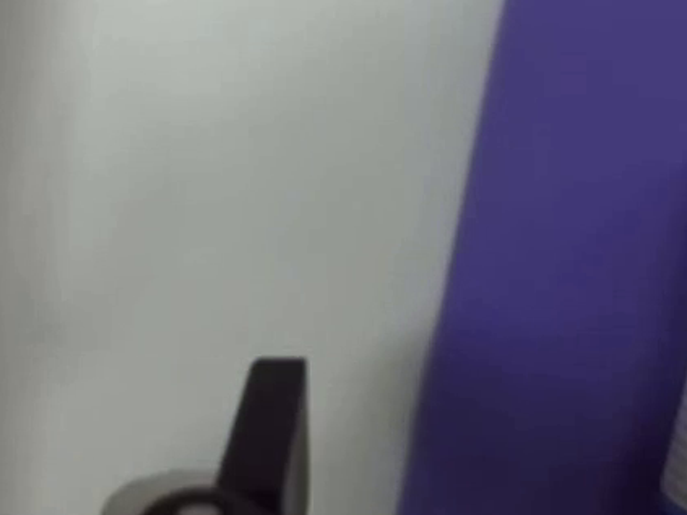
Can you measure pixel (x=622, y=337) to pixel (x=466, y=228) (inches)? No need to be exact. 1 inch
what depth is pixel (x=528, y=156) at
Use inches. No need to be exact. 7 inches
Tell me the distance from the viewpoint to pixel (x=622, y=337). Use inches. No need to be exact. 7 inches
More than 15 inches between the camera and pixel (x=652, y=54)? No
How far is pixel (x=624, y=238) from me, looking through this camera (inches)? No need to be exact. 7 inches
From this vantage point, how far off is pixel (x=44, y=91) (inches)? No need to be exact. 8 inches
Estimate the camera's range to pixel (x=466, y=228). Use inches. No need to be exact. 7 inches
